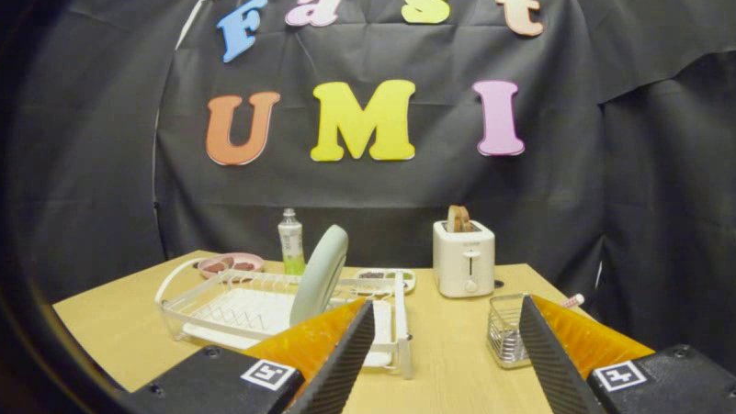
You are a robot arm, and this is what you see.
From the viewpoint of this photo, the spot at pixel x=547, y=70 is 82.0 centimetres away.
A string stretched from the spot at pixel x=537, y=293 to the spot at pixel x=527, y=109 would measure 71.6 centimetres.
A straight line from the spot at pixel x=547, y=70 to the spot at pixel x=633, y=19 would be 42.6 centimetres long.
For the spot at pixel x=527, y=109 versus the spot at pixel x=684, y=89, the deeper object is the spot at pixel x=527, y=109.
